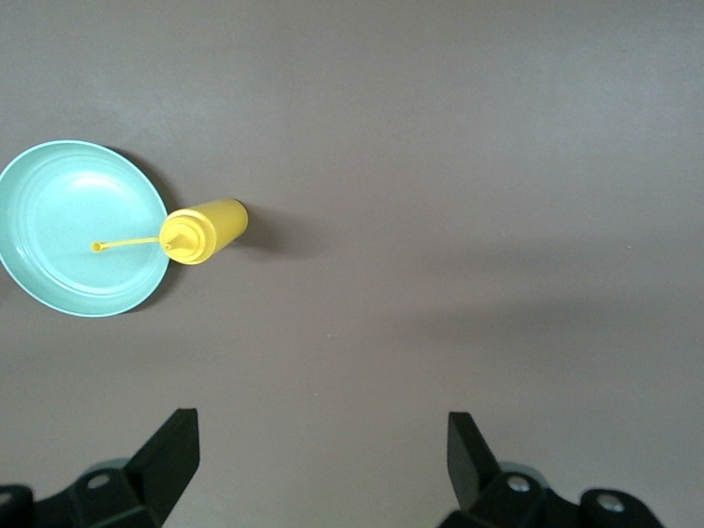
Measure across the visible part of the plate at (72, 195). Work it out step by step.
Physical size ≈ 19.7 cm
Edge pixels: (84, 142), (84, 316)
Size in the image = 316 - 142 = 174 px
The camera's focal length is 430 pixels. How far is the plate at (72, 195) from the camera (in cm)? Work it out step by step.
Distance from the camera = focal length * physical size / size in the image = 430 * 19.7 / 174 = 48.7 cm
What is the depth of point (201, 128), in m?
0.47
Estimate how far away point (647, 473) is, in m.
0.58
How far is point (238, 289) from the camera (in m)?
0.51
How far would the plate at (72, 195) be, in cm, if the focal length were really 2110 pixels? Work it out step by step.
Distance from the camera = focal length * physical size / size in the image = 2110 * 19.7 / 174 = 238.9 cm
